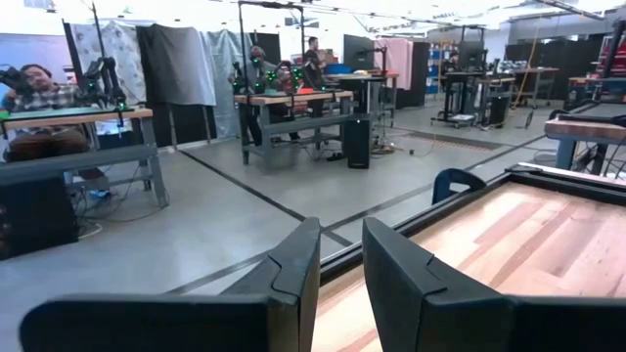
The z-distance from the camera to the point at column 49, row 101 is 8 feet.
The z-distance from the camera to the point at column 379, row 139 is 15 feet.
The z-distance from the camera to the point at column 321, row 204 is 9 feet.
The z-distance from the camera to the point at column 112, row 136 is 9 feet.
The z-distance from the camera to the point at column 382, row 173 is 12 feet.
For the point at column 283, row 282 versus the point at column 605, row 295, the deeper object is the point at column 605, row 295.
The Euclidean distance from the point at column 379, row 139 to the point at column 49, row 101 measures 12 feet.
